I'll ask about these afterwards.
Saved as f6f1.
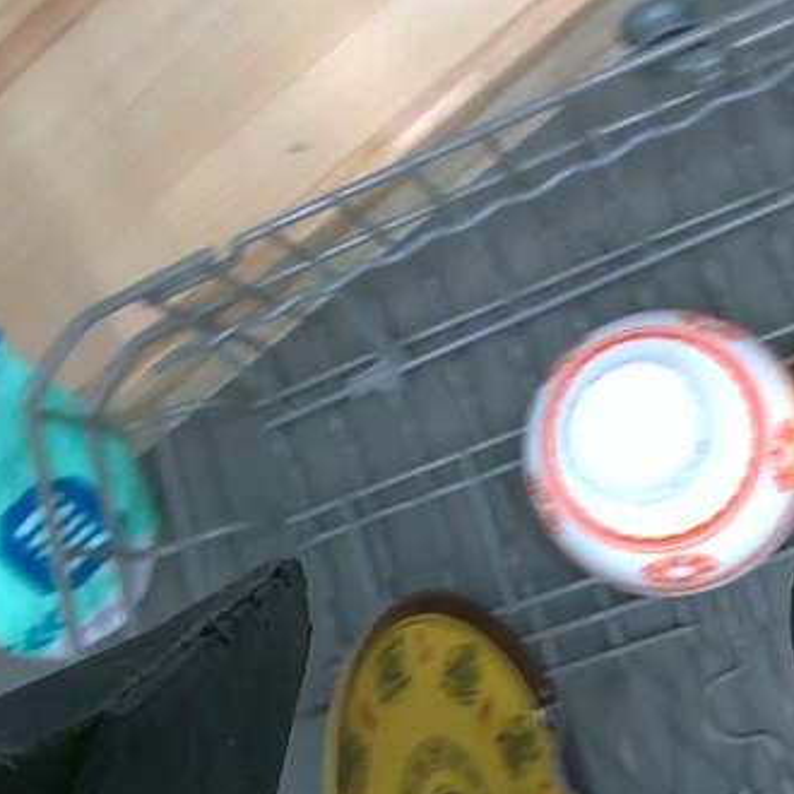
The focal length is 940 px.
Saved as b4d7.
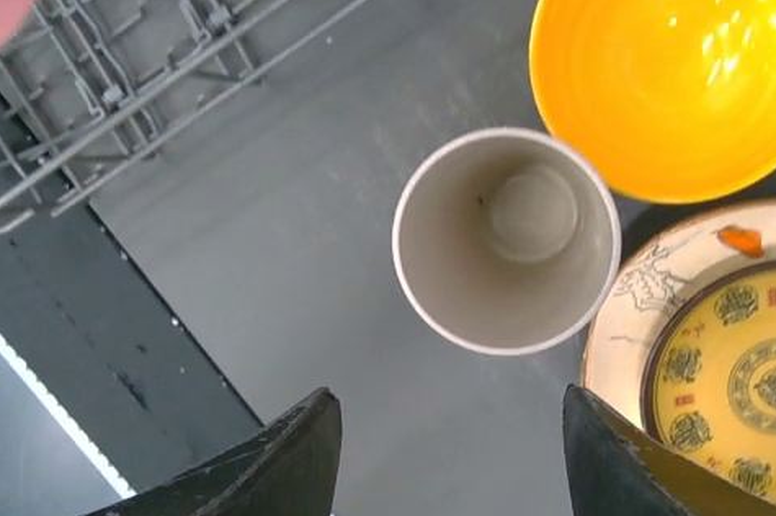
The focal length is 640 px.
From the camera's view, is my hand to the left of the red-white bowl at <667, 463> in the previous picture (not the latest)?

Yes.

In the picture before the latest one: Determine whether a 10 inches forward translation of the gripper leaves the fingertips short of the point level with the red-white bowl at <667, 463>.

No.

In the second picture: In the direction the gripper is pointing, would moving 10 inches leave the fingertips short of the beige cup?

No.

